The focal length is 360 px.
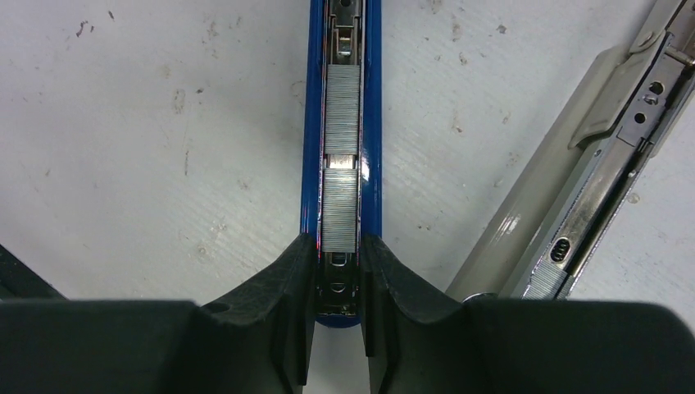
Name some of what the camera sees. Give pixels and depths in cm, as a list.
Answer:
- blue stapler (340,49): 14.1 cm

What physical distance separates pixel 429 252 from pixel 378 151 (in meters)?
0.051

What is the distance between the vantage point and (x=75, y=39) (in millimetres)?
173

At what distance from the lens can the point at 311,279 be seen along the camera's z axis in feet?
0.419

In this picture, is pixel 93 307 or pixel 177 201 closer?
pixel 93 307

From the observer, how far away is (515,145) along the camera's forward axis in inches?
6.23

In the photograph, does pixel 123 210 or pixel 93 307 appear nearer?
pixel 93 307

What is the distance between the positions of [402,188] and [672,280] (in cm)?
12.3

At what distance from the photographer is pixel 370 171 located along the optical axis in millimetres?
140

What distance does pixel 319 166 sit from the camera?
0.461 feet

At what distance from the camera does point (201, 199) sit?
6.54 inches

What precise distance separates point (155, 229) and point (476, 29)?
176 millimetres

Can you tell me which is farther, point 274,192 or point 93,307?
point 274,192

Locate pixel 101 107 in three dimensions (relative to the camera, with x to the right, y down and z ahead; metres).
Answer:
(-0.118, -0.043, 0.171)

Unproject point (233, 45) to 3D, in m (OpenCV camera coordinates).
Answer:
(-0.053, -0.071, 0.168)

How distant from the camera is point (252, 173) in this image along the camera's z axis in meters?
0.165

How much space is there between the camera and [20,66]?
17.4cm

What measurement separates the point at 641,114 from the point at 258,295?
0.150 m
